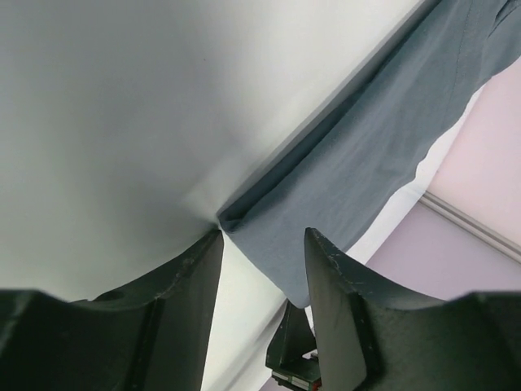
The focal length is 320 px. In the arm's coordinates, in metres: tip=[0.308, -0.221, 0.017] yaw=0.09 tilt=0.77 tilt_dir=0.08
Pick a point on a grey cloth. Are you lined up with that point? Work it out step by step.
Grey cloth: at (331, 186)
Going straight down, the gripper lands at: (246, 224)
Error right in the picture ≈ 0.073 m
Error up in the picture ≈ -0.030 m (measured parallel to the ground, though from here the point appears above the landing spot)
Picture right, in the arm's axes = (cos(yaw), sin(yaw)) = (cos(0.09), sin(0.09)) = (0.996, 0.090)
Picture up, in the arm's axes = (-sin(yaw), cos(yaw)) = (-0.090, 0.996)
Move = error right · picture right + error up · picture up = 0.073 · (0.996, 0.090) + (-0.030) · (-0.090, 0.996) = (0.075, -0.023) m
Goal = tip + move = (0.308, -0.221) + (0.075, -0.023) = (0.383, -0.244) m
Distance to move = √(0.075² + (-0.023)²) = 0.078 m
Lined up (within 0.02 m)? 0.078 ≥ 0.02, so no
